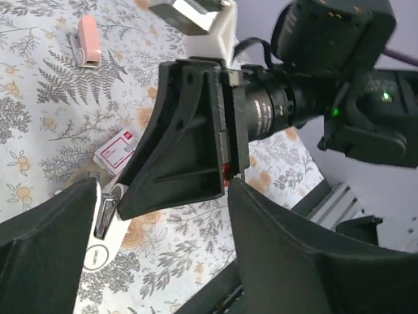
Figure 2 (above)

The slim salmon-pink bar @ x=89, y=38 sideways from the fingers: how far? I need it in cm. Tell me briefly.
10.3 centimeters left.
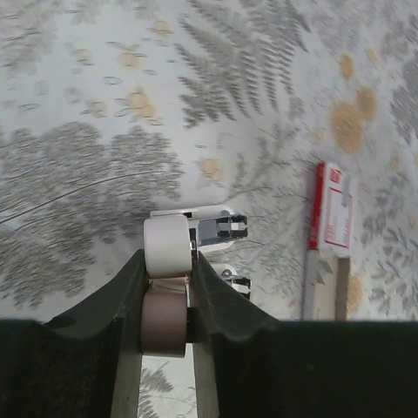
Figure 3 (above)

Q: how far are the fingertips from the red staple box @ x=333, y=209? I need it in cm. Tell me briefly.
Roughly 16.4 centimeters.
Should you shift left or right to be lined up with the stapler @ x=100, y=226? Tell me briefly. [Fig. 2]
Left for the stapler @ x=100, y=226.
